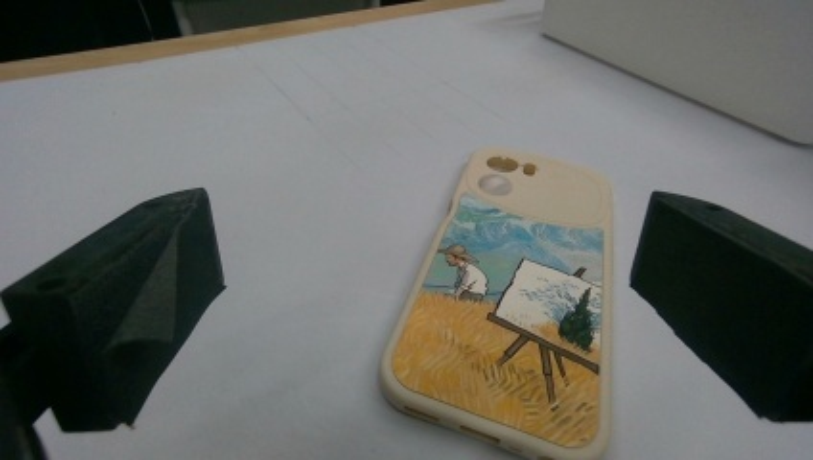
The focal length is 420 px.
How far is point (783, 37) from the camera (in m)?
0.27
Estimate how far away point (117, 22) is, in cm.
142.1
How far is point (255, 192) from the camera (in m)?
0.23
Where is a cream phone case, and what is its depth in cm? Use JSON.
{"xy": [495, 363], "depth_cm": 15.1}
